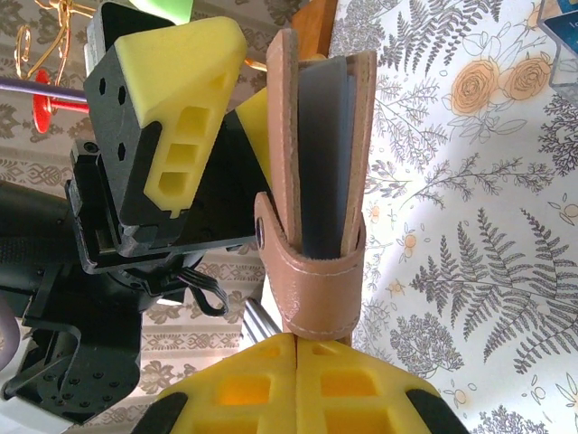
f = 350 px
[request] I'd like the real length of the wallet seen at x=310, y=226, please. Answer in inches. Just the number.
[reply] 2.5
[request] Is the wallet seen at x=310, y=226's width bigger than 1.8 in? Answer yes or no.
[reply] no
[request] I'd like the distance from the camera to the wallet seen at x=310, y=226. Answer in inches. Just the number.
[reply] 3.4
